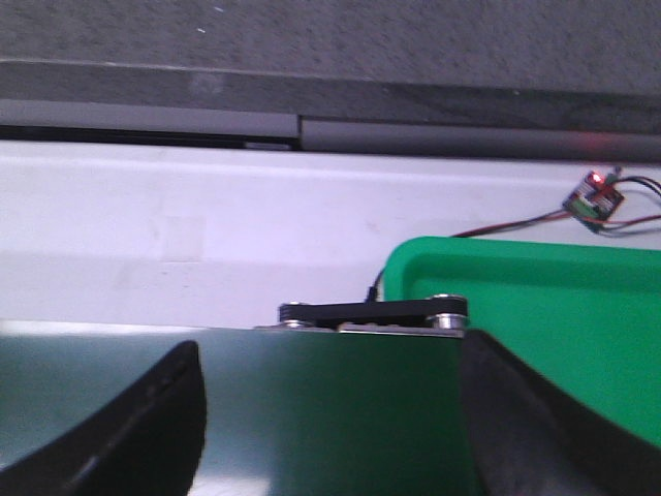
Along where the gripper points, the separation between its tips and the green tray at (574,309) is 22.8 centimeters.
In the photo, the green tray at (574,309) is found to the right of the gripper.
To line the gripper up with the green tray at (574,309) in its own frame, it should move 17.8 centimeters right and 10.9 centimeters down.
